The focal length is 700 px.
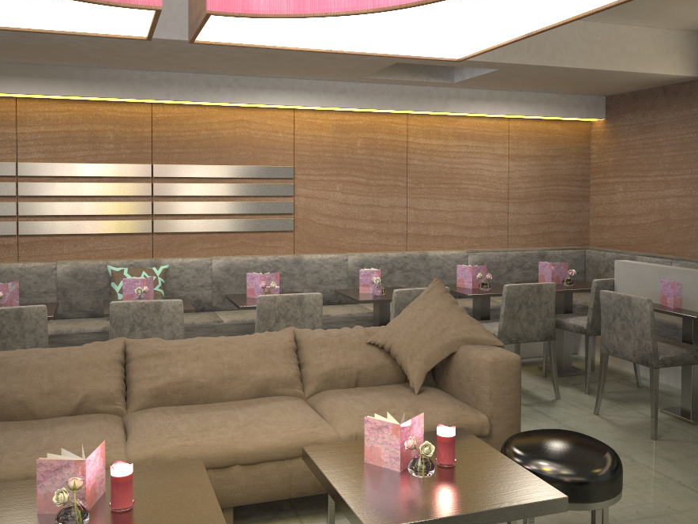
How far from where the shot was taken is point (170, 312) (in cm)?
372

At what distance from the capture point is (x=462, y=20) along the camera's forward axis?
2.26m

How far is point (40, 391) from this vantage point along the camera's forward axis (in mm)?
2885

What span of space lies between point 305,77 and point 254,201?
3.31ft

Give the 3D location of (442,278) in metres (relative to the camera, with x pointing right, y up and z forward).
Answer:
(0.76, -0.13, 5.73)

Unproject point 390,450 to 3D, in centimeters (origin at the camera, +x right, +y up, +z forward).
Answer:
(14, -63, 238)

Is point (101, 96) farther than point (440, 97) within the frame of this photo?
No

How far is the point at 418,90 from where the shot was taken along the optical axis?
5.49m

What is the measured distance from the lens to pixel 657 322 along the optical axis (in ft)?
16.1

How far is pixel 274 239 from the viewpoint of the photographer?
5404 mm

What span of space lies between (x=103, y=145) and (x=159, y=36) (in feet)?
4.66

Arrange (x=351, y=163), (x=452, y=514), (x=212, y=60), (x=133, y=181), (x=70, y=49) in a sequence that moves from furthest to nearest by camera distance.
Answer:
(x=351, y=163), (x=133, y=181), (x=212, y=60), (x=70, y=49), (x=452, y=514)

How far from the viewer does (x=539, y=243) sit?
6229 mm

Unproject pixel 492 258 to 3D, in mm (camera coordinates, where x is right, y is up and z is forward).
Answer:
(1198, 29, 5875)

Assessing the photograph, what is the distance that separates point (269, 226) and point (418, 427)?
3.14 metres

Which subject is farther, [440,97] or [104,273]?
[440,97]

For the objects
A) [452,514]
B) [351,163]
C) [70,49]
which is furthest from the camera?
[351,163]

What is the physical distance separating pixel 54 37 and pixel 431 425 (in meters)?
2.84

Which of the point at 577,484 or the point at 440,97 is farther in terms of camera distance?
the point at 440,97

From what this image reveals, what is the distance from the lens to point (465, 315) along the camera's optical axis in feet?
11.0

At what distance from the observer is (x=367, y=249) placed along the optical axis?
5677mm

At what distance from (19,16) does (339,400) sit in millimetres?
1999

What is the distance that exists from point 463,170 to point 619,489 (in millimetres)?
3774
